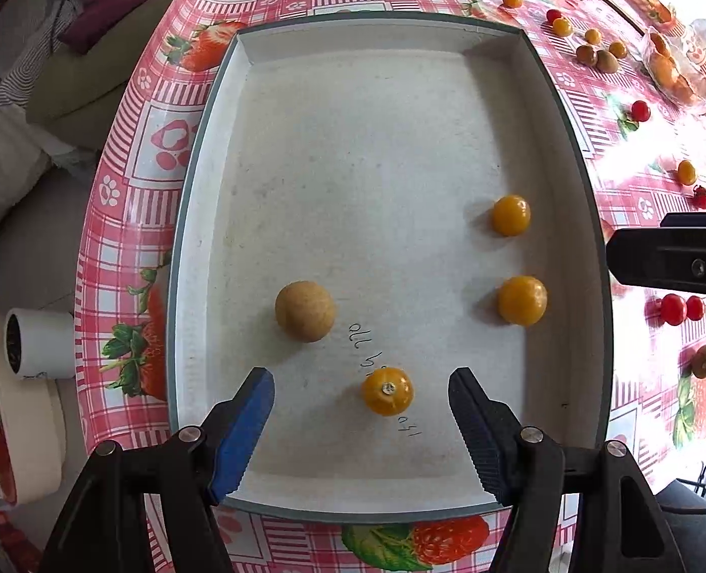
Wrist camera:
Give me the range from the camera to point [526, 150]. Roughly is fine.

I'd say 0.16 metres.

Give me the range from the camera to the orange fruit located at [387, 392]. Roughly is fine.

I'd say 0.13 metres.

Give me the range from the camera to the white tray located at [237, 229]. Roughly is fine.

I'd say 0.17 metres.

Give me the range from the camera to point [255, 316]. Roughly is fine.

I'd say 0.16 metres.

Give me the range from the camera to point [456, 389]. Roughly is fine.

I'd say 0.11 metres.

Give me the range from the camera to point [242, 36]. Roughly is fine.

I'd say 0.16 metres.

